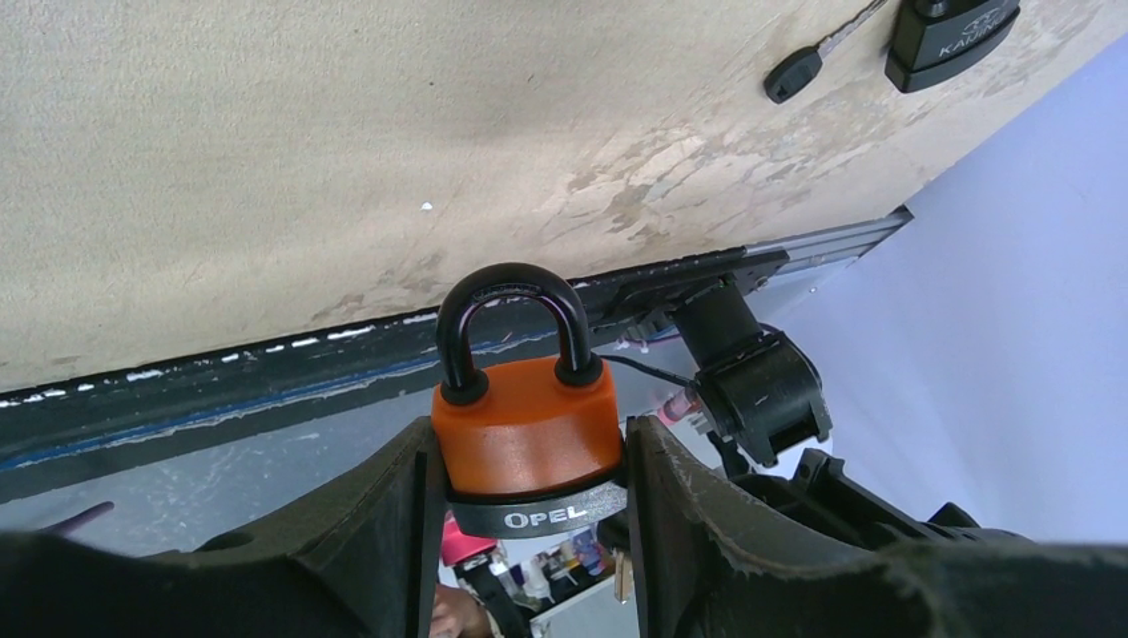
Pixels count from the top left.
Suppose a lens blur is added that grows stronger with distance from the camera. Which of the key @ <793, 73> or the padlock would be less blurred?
the padlock
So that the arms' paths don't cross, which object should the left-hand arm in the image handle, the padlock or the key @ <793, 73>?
the padlock
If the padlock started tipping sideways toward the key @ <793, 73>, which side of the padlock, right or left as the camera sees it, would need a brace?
right
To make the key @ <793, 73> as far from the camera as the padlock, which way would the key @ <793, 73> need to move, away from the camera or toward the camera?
toward the camera
